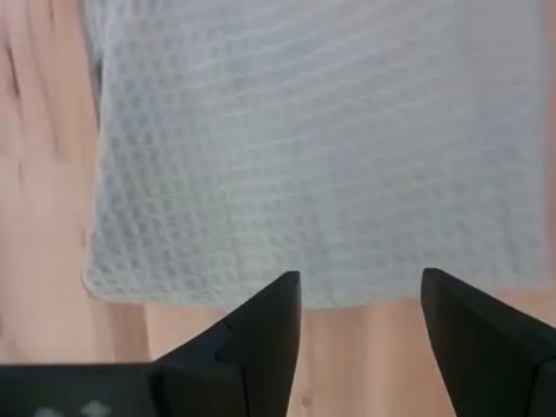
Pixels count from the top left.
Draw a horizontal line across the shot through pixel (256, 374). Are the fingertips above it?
yes
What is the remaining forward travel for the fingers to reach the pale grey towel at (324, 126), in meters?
0.071
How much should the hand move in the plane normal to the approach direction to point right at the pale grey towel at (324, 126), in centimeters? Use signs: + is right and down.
-1.0, -3.6
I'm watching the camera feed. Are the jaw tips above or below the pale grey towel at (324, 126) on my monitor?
below
